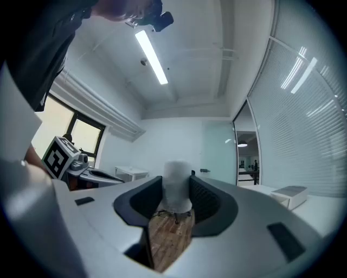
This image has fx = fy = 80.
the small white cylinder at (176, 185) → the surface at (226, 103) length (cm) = 292
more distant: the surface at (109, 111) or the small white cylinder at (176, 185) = surface at (109, 111)
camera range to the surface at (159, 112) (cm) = 269
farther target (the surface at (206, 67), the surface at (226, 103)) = surface at (226, 103)
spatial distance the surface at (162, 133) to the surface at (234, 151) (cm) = 203
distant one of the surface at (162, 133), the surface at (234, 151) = surface at (162, 133)
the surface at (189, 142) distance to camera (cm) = 209
